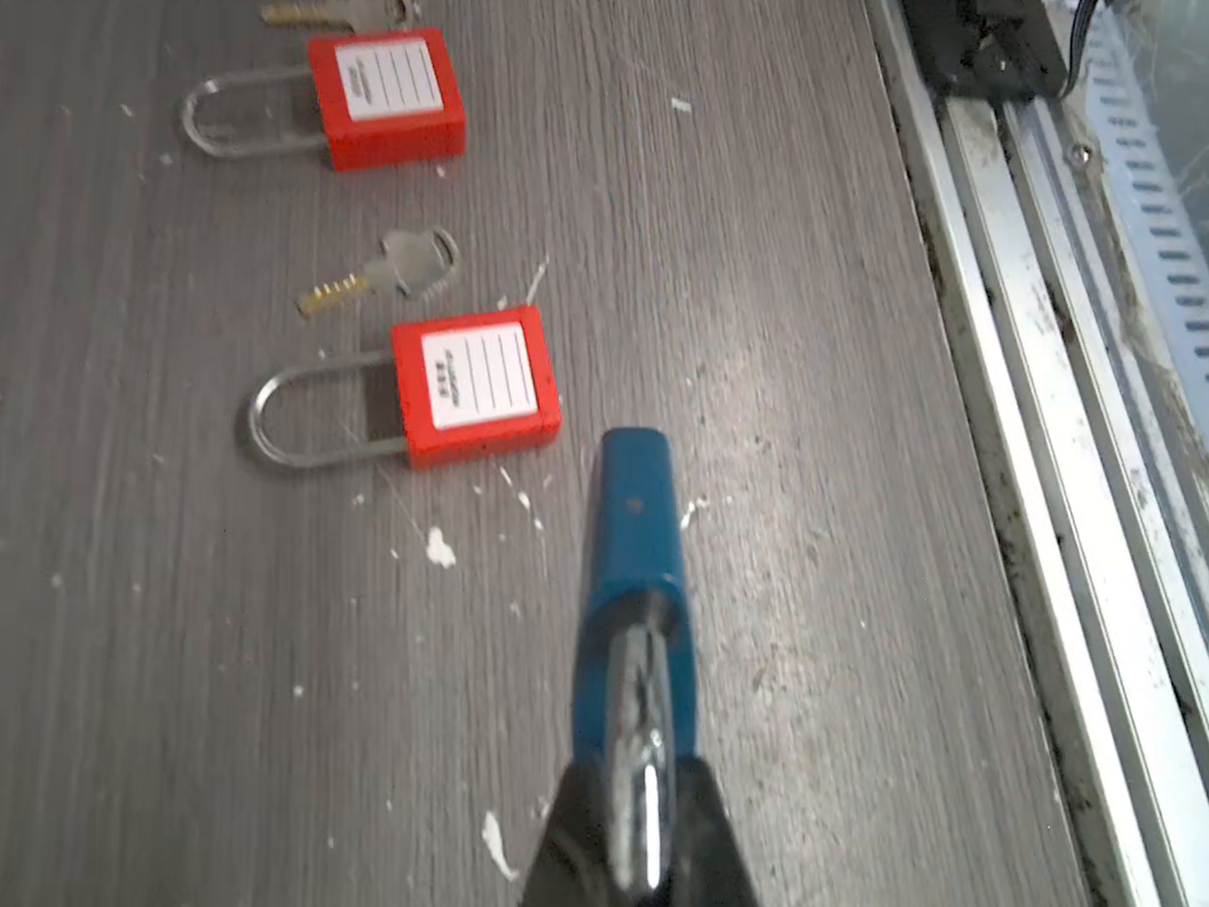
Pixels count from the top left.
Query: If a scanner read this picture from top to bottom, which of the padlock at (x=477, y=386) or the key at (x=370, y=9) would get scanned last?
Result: The padlock.
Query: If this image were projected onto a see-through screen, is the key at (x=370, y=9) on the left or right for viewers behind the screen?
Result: Right.
